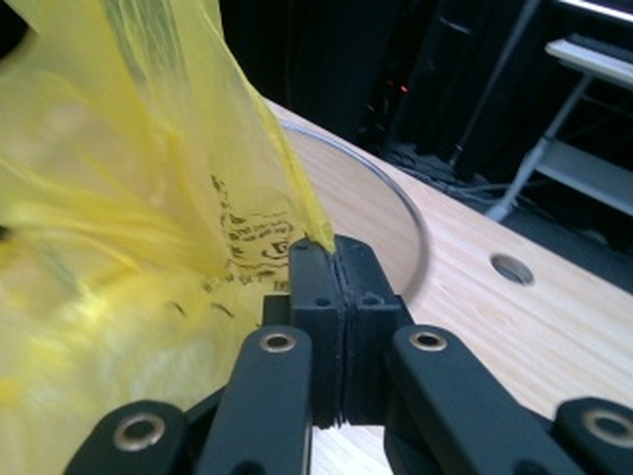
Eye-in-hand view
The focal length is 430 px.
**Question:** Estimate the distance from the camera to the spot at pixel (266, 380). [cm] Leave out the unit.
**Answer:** 6

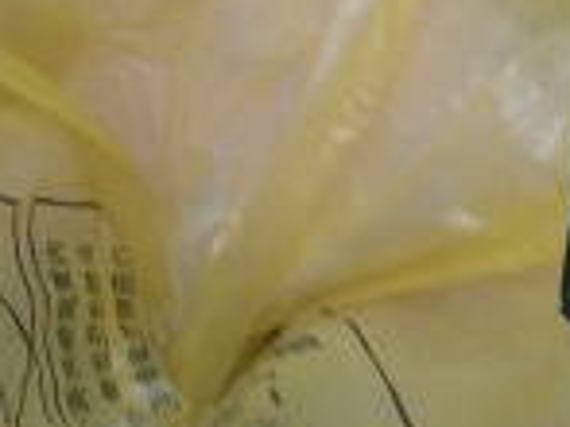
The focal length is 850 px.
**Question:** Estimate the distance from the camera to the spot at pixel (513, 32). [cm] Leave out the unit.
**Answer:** 17

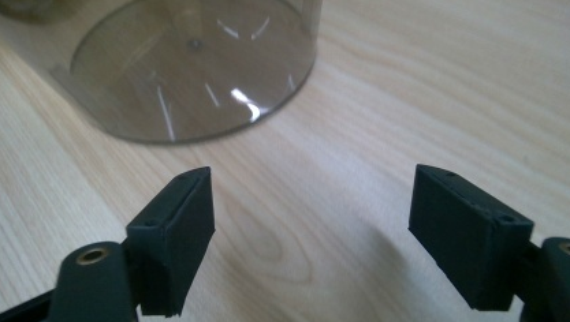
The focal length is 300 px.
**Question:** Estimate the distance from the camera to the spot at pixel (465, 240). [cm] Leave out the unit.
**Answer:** 7

